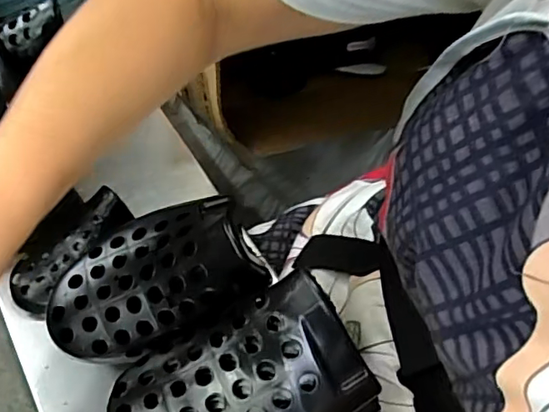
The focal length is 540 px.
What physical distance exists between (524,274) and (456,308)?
40mm

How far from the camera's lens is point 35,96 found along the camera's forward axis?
0.253 m

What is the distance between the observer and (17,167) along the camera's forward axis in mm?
234

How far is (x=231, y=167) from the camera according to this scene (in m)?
0.831

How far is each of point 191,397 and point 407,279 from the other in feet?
0.420

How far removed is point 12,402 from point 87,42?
1.012 ft

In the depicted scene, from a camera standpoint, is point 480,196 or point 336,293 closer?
point 480,196

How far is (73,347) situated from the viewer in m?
0.301

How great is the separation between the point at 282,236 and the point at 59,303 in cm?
28.9

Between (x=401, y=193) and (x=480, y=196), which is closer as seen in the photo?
(x=480, y=196)

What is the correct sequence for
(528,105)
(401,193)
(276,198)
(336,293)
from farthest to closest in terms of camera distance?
(276,198)
(336,293)
(401,193)
(528,105)

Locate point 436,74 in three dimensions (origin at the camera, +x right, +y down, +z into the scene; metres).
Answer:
(0.072, -0.059, 0.289)

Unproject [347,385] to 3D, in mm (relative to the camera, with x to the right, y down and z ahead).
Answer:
(35, 91, 275)

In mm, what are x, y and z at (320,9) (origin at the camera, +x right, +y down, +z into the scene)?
(18, -94, 293)

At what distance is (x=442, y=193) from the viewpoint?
9.91 inches

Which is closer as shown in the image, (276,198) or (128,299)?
(128,299)

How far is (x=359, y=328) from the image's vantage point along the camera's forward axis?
1.205ft

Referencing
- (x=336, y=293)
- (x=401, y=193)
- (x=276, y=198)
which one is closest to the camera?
(x=401, y=193)

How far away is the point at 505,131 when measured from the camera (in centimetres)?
23.2

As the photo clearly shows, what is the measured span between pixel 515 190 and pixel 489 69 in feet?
0.162

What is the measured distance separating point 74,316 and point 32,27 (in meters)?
0.266

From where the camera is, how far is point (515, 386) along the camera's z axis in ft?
0.757

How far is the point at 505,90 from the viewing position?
23.4 centimetres
